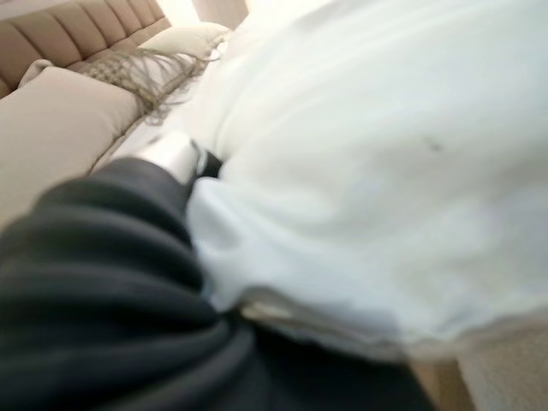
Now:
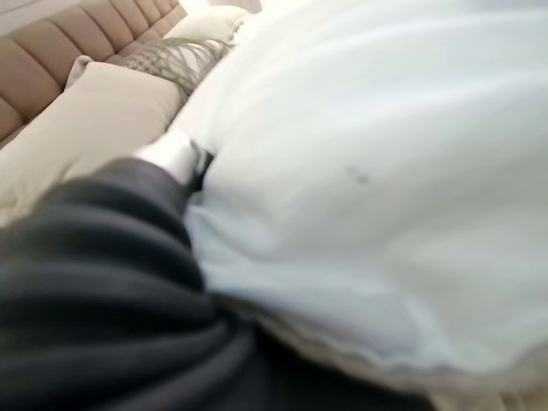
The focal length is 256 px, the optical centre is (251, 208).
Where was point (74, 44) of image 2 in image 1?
[34, 47]
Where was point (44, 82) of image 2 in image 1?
out of view
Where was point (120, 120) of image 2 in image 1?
[59, 129]
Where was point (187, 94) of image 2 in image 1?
[146, 106]
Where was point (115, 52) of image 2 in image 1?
[82, 58]
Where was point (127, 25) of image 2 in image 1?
[100, 33]
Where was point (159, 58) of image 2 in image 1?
[121, 67]
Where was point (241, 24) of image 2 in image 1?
[221, 41]
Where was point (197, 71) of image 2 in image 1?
[160, 83]
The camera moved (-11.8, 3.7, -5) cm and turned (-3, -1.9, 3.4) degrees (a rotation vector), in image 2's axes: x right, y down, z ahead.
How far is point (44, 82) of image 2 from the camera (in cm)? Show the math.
In image 1: out of view, so can't triangulate
Depth ≈ 81.7 cm
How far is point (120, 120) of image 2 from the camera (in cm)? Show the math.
In image 1: (59, 129)
Lens distortion: small
Corrected for the turn = (59, 129) rotated by (3, 1.9, -3.4) degrees = (64, 127)
Disparity in x = 64 − 120 = -56 px
Pixels from centre = 64 − 251 = -187 px
Depth = (focal length × move right − pixels from centre × move ahead) / disparity = (256 × (-11.8) − (-187) × (-5)) / (-56) = (-3020.8 − 935) / (-56) = -3955.8 / (-56) = 70.6 cm
